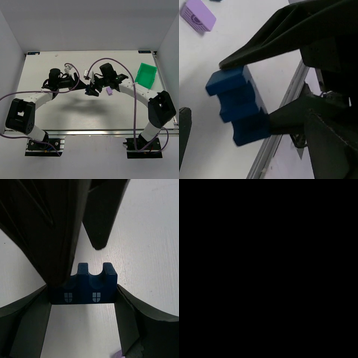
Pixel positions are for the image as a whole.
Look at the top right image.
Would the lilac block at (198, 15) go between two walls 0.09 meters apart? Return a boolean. true
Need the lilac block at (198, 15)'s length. Maybe 5.4 centimeters.
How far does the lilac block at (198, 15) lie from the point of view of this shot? About 30.9 centimeters.
